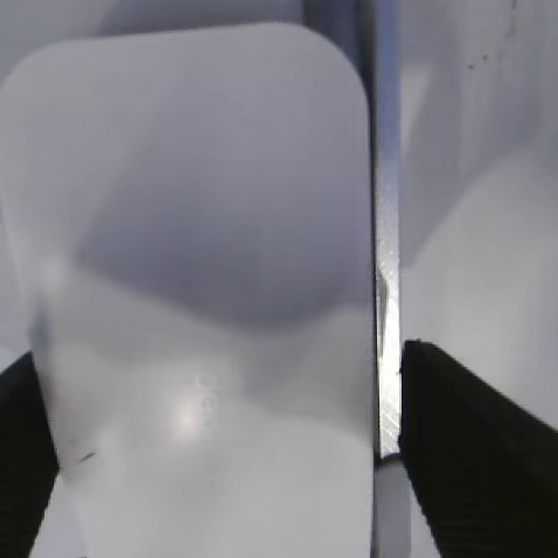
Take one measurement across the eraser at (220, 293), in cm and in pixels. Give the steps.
True size ≈ 5.9 cm
Edges: (27, 298), (371, 290)
Size in pixels = √((371 − 27)² + (298 − 290)²) = 344 px
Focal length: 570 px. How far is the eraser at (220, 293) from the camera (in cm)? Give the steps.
Distance from the camera = focal length × true size ÷ size in pixels = 570 × 5.9 ÷ 344 = 9.8 cm
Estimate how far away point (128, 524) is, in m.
0.117
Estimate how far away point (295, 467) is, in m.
0.112
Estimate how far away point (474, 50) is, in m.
0.124
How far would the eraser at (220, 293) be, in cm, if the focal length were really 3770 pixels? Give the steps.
Distance from the camera = focal length × true size ÷ size in pixels = 3770 × 5.9 ÷ 344 = 64.7 cm
